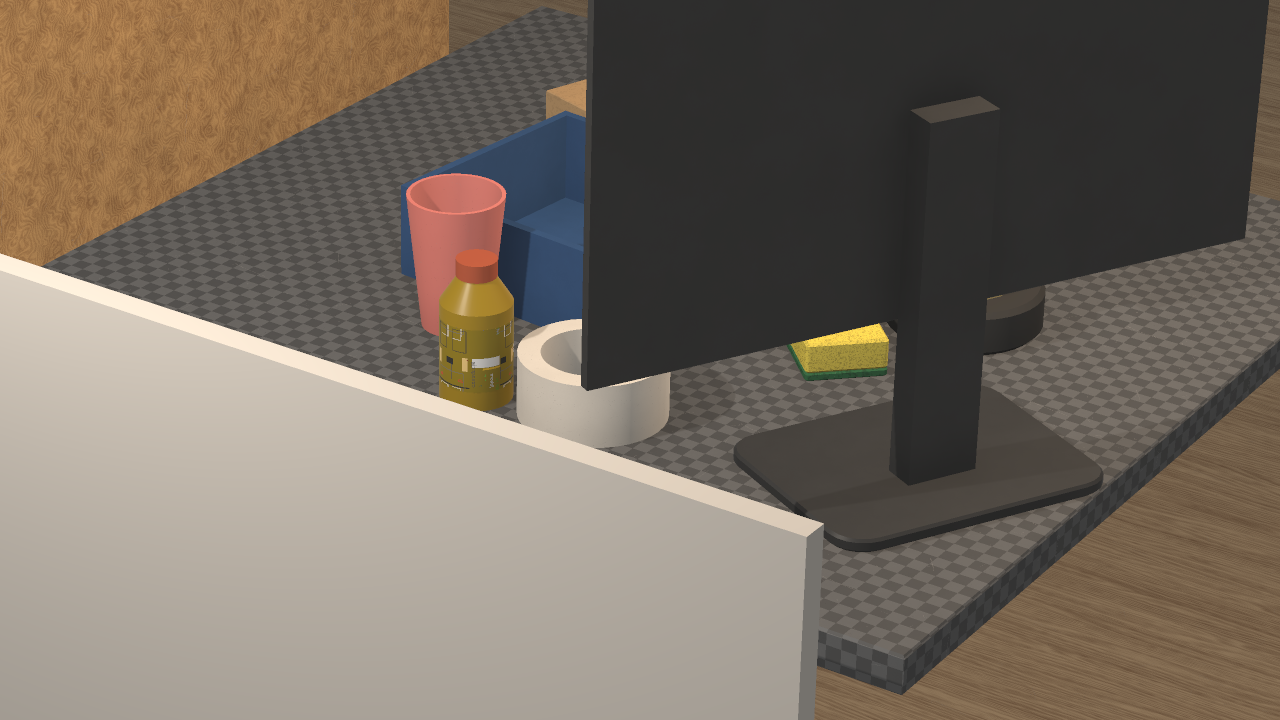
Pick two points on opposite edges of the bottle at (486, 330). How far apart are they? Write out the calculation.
Actual span ≈ 5.2 cm
Opposite edges: (439, 330), (513, 330)
Apparent span = 513 - 439 = 74 px
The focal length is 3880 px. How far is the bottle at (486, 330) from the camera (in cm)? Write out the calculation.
Distance = focal length · actual span / apparent span = 3880 · 5.2 / 74 = 272.6 cm
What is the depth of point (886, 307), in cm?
262.6
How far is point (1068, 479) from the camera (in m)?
2.680
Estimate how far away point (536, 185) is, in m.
3.066
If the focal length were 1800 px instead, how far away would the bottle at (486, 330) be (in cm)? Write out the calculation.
Distance = focal length · actual span / apparent span = 1800 · 5.2 / 74 = 126.5 cm
